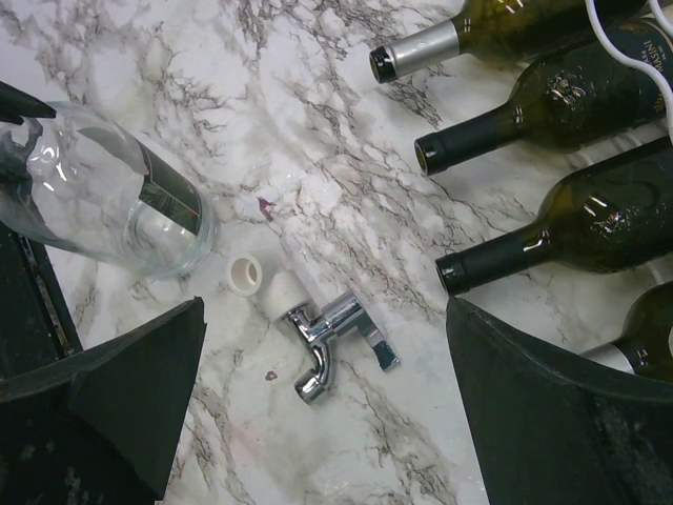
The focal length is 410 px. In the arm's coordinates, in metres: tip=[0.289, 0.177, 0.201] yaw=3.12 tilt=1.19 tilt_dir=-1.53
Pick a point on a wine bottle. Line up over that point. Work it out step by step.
Wine bottle: at (604, 221)
Going straight down, the gripper lands at: (370, 353)
Offset right in the image ~ 0.156 m
Offset up in the image ~ 0.070 m
Image right, in the arm's axes = (cos(yaw), sin(yaw)) = (cos(3.12), sin(3.12)) = (-1.000, 0.022)
Image up, in the arm's axes = (-sin(yaw), cos(yaw)) = (-0.022, -1.000)
Move = offset right * image right + offset up * image up = 0.156 * (-1.000, 0.022) + 0.070 * (-0.022, -1.000) = (-0.158, -0.067) m
New position = tip + move = (0.289, 0.177) + (-0.158, -0.067) = (0.131, 0.110) m
Length of the move = sqrt((-0.158)**2 + (-0.067)**2) = 0.172 m
Lined up already (within 0.02 m)? 0.172 >= 0.02, so no
